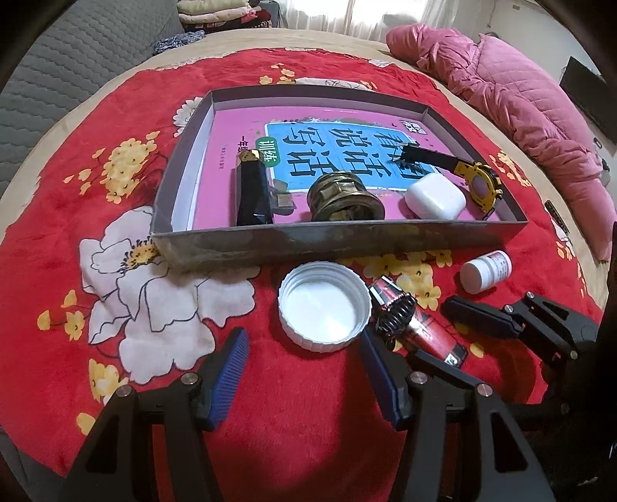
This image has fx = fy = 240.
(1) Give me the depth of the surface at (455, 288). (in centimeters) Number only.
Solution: 15.1
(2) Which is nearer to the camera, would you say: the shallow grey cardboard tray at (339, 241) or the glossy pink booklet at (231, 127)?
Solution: shallow grey cardboard tray
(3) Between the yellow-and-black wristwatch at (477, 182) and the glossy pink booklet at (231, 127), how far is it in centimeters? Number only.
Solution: 25.4
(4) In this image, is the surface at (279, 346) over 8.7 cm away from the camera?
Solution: yes
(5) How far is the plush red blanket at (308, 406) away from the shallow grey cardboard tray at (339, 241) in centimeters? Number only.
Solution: 8.9
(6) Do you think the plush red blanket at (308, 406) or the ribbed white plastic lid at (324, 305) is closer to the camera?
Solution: plush red blanket
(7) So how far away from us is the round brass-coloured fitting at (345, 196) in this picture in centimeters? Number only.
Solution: 11.4
